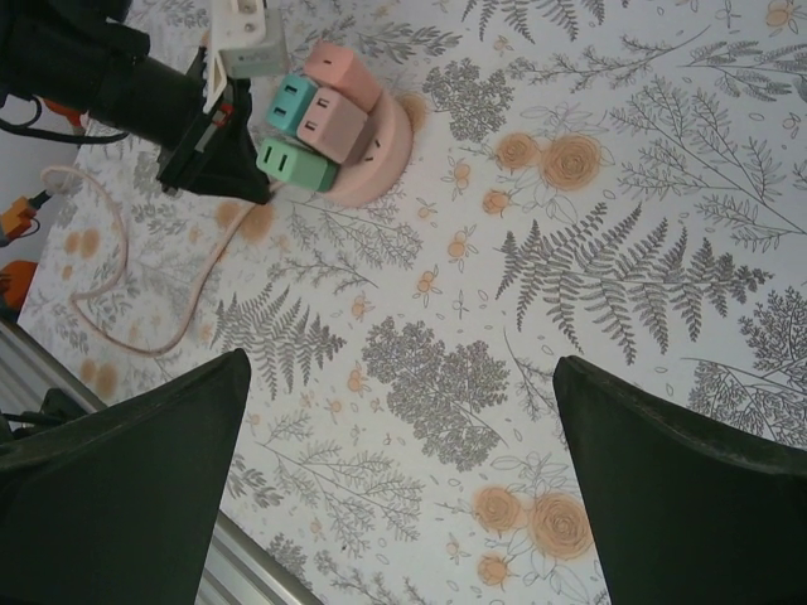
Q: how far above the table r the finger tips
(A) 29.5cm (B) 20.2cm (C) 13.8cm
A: B
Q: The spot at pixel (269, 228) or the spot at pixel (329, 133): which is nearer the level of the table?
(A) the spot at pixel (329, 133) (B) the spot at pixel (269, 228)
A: B
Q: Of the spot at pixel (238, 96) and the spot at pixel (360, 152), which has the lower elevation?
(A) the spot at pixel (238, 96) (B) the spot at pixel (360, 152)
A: B
